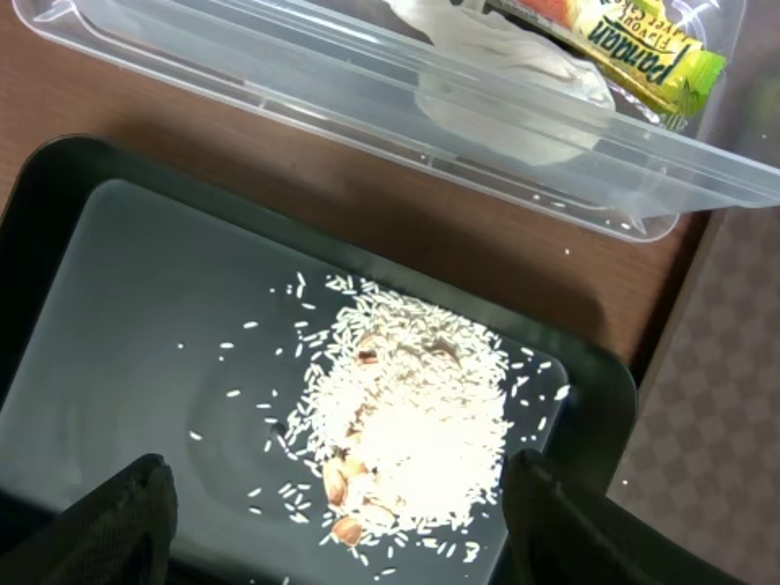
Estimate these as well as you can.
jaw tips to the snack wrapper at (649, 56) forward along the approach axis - 194 mm
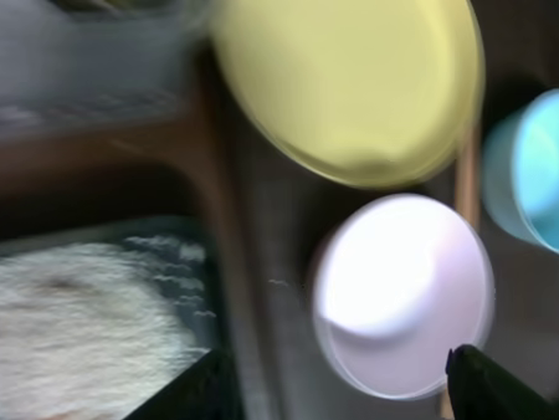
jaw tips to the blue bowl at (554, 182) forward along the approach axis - 258 mm
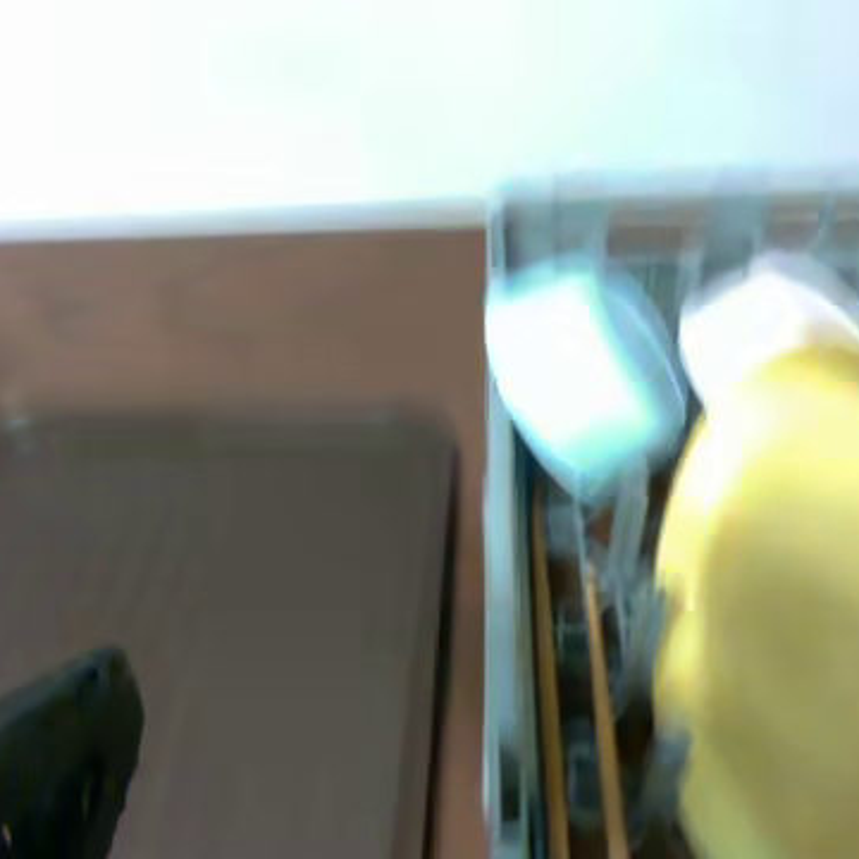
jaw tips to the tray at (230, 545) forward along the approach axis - 275 mm
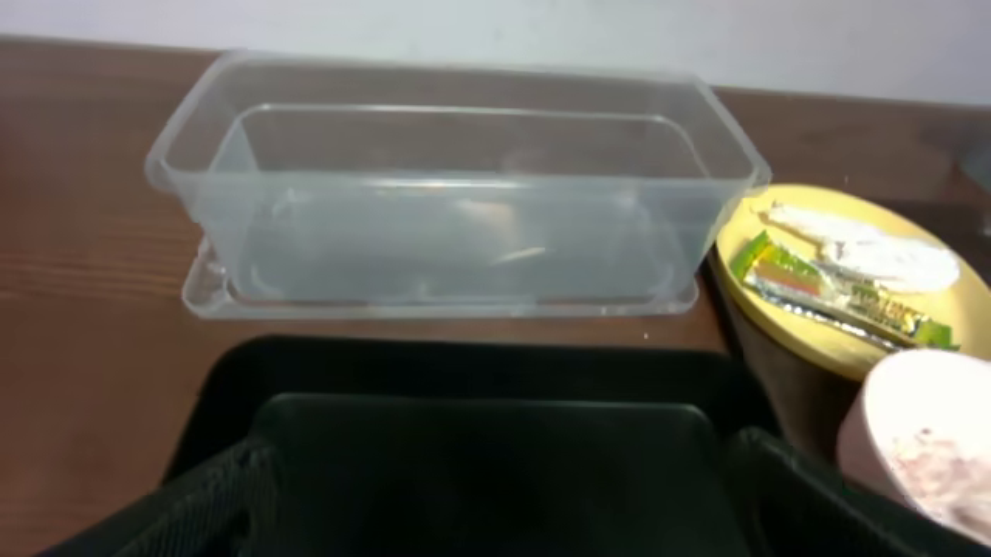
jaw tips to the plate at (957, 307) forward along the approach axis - 228 mm
